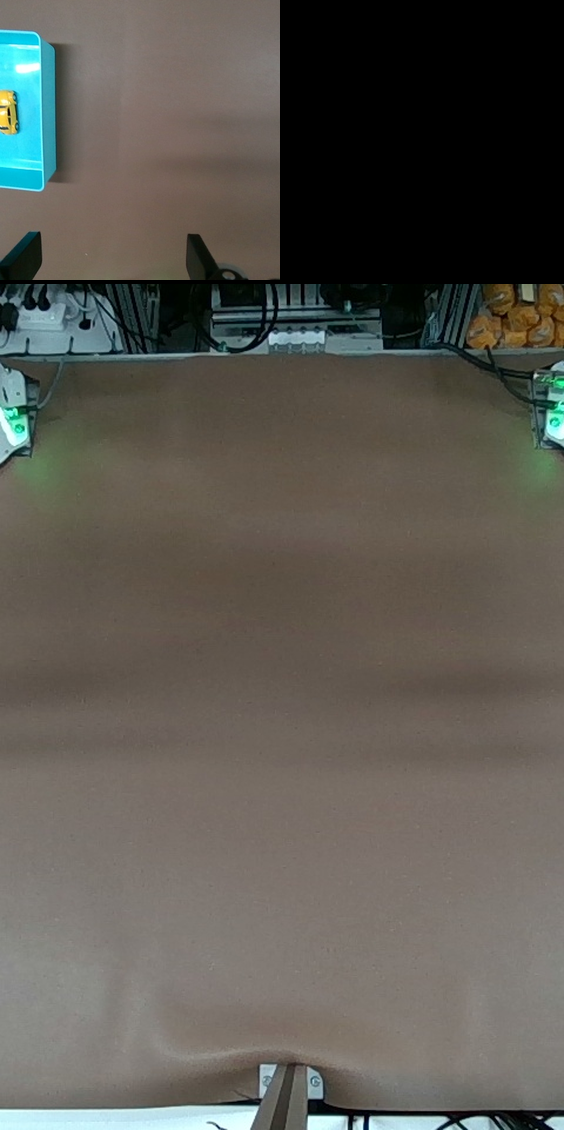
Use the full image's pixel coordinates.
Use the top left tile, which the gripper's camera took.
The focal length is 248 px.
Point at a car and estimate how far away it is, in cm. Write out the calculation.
Location: (6, 113)
Endpoints: (3, 89), (7, 134)
Span in pixels = sqrt((7 - 3)^2 + (134 - 89)^2) = 45 px
Physical span: about 10.3 cm
Distance = focal length * physical span / span in pixels = 248 * 10.3 / 45 = 56.8 cm
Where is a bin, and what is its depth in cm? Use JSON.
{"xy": [49, 113], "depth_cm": 55.2}
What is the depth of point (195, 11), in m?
0.516
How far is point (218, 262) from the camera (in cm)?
67.0
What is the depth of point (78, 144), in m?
0.608
